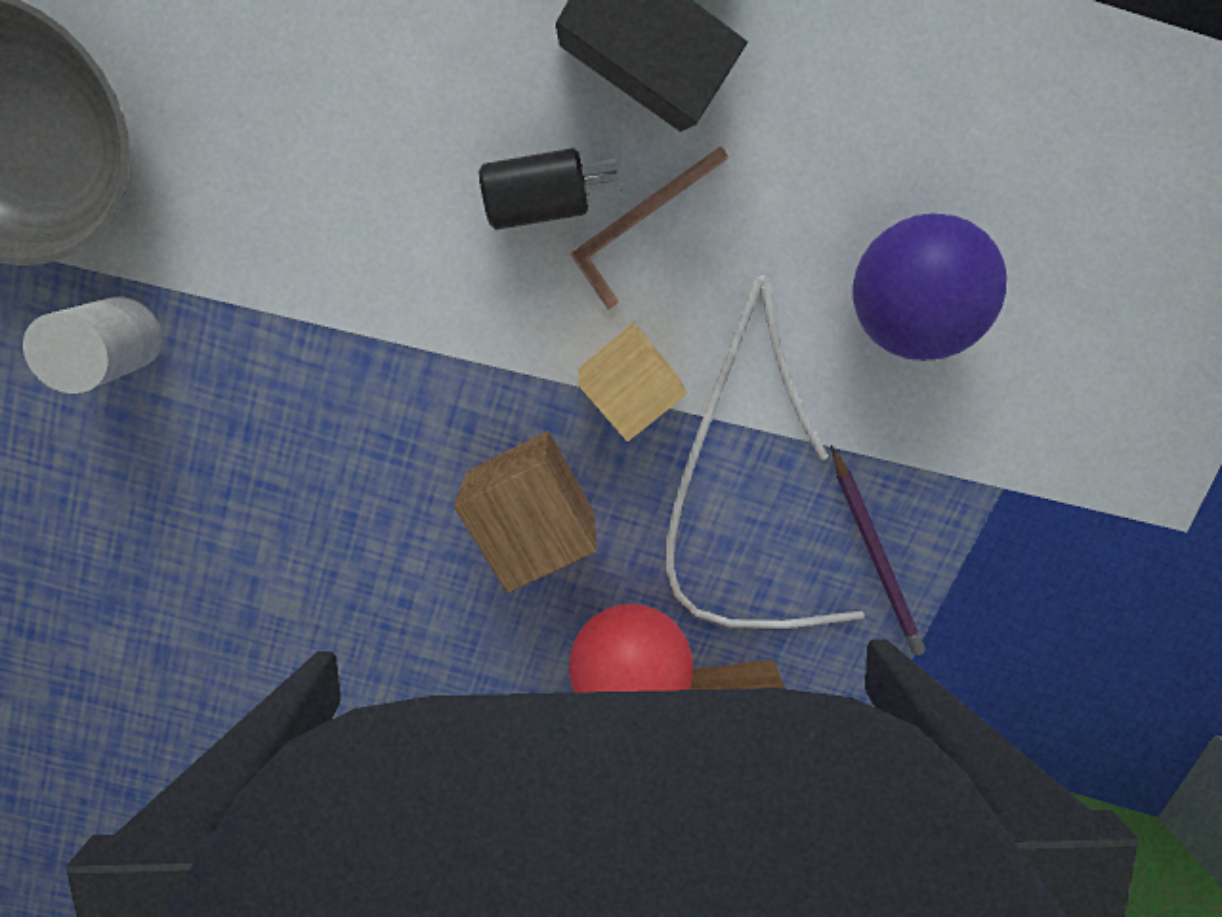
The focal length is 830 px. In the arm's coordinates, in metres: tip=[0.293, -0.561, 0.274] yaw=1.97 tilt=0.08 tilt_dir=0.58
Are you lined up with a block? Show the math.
Block: pixel (631, 383)
Where the gripper would land: (589, 350)
Offset right in the image ≈ 0.018 m
Offset up in the image ≈ -0.008 m
Image right, in the arm's axes = (cos(yaw), sin(yaw)) = (cos(1.97), sin(1.97)) = (-0.389, 0.921)
Image up, in the arm's axes = (-sin(yaw), cos(yaw)) = (-0.921, -0.389)
Move = offset right × image right + offset up × image up = 0.018 × (-0.389, 0.921) + (-0.008) × (-0.921, -0.389) = (0.000, 0.020) m
Goal = tip + move = (0.293, -0.561) + (0.000, 0.020) = (0.293, -0.541) m
Distance to move = √(0.000² + 0.020²) = 0.02000 m
Lined up (within 0.02 m)? 0.02000 ≥ 0.02, so no
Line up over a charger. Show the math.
Charger: pixel (539, 188)
Where the gripper would land: (589, 350)
Offset right in the image ≈ -0.021 m
Offset up in the image ≈ 0.079 m
Image right, in the arm's axes = (cos(yaw), sin(yaw)) = (cos(1.97), sin(1.97)) = (-0.389, 0.921)
Image up, in the arm's axes = (-sin(yaw), cos(yaw)) = (-0.921, -0.389)
Move = offset right × image right + offset up × image up = -0.021 × (-0.389, 0.921) + 0.079 × (-0.921, -0.389) = (-0.065, -0.050) m
Goal = tip + move = (0.293, -0.561) + (-0.065, -0.050) = (0.228, -0.611) m
Distance to move = √((-0.065)² + (-0.050)²) = 0.082 m
Lined up before moving (within 0.02 m)? 0.082 ≥ 0.02, so no
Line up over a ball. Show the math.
Ball: pixel (631, 652)
Where the gripper would land: (589, 350)
Offset right in the image ≈ 0.017 m
Offset up in the image ≈ -0.143 m
Image right, in the arm's axes = (cos(yaw), sin(yaw)) = (cos(1.97), sin(1.97)) = (-0.389, 0.921)
Image up, in the arm's axes = (-sin(yaw), cos(yaw)) = (-0.921, -0.389)
Move = offset right × image right + offset up × image up = 0.017 × (-0.389, 0.921) + (-0.143) × (-0.921, -0.389) = (0.125, 0.071) m
Goal = tip + move = (0.293, -0.561) + (0.125, 0.071) = (0.418, -0.490) m
Distance to move = √(0.125² + 0.071²) = 0.144 m
Lined up before moving (within 0.02 m)? 0.144 ≥ 0.02, so no
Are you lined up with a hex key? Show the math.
Hex key: pixel (636, 216)
Where the gripper would land: (589, 350)
Offset right in the image ≈ 0.023 m
Offset up in the image ≈ 0.065 m
Image right, in the arm's axes = (cos(yaw), sin(yaw)) = (cos(1.97), sin(1.97)) = (-0.389, 0.921)
Image up, in the arm's axes = (-sin(yaw), cos(yaw)) = (-0.921, -0.389)
Move = offset right × image right + offset up × image up = 0.023 × (-0.389, 0.921) + 0.065 × (-0.921, -0.389) = (-0.069, -0.004) m
Goal = tip + move = (0.293, -0.561) + (-0.069, -0.004) = (0.224, -0.565) m
Distance to move = √((-0.069)² + (-0.004)²) = 0.069 m
Lined up (within 0.02 m)? 0.069 ≥ 0.02, so no
